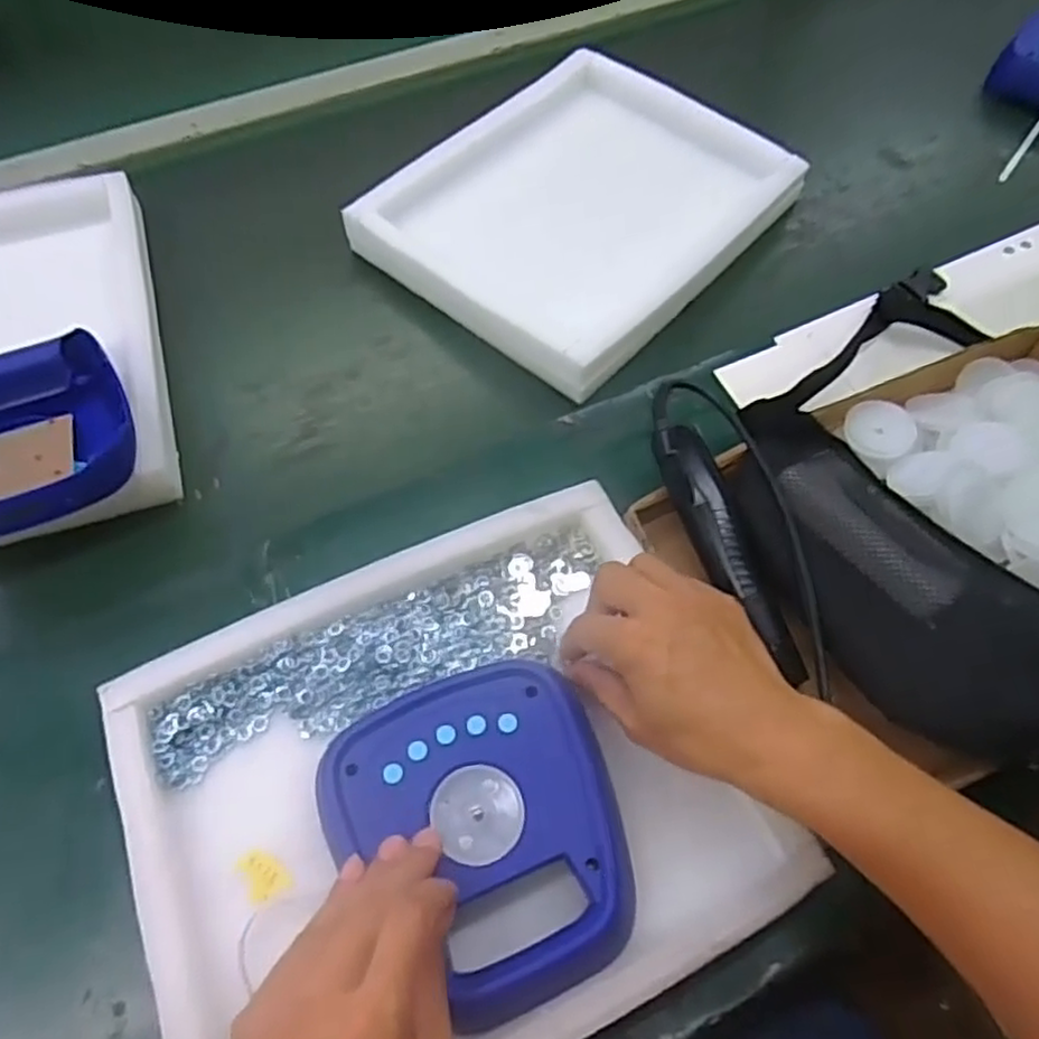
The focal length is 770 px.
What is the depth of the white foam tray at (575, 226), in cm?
72.8
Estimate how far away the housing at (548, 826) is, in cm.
43.5
